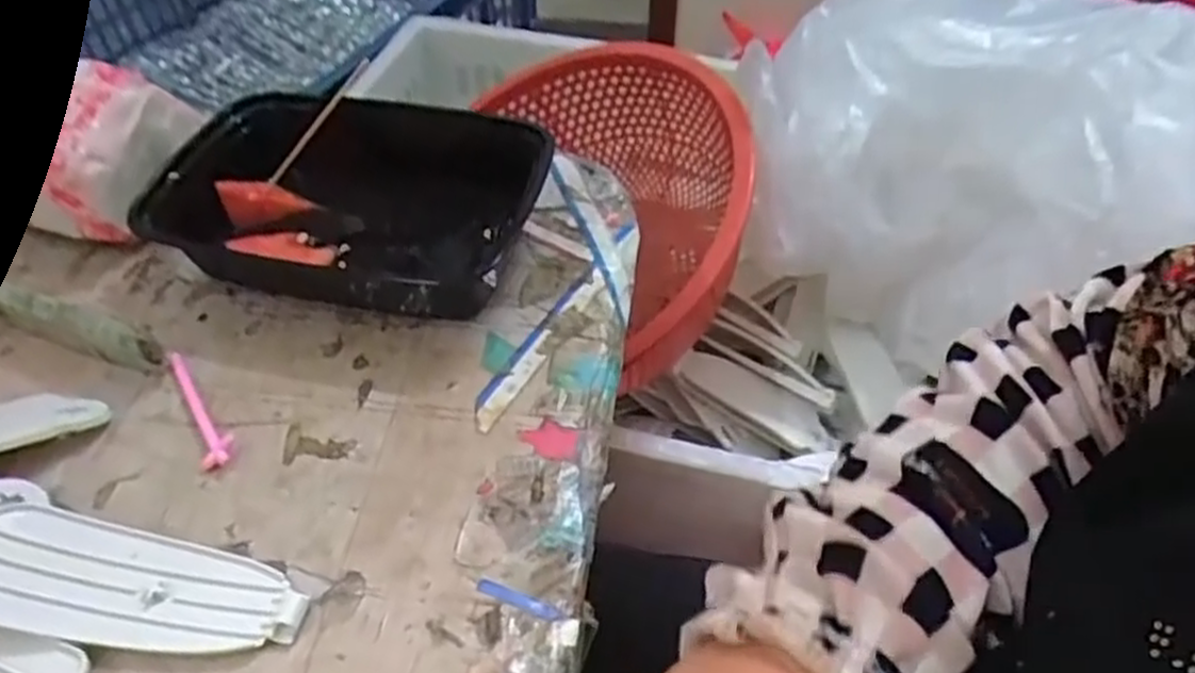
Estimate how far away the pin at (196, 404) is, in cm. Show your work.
Edge pixels: (175, 351), (212, 470)
Physical span: about 6.2 cm
Span in pixels = sqrt((212 - 175)^2 + (470 - 351)^2) = 125 px
Focal length: about 830 px
Distance = focal length * physical span / span in pixels = 830 * 6.2 / 125 = 41.2 cm
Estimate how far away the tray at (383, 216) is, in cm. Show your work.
Edge pixels: (163, 168), (522, 227)
Physical span: about 21.5 cm
Span in pixels = sqrt((522 - 163)^2 + (227 - 168)^2) = 364 px
Distance = focal length * physical span / span in pixels = 830 * 21.5 / 364 = 49.0 cm
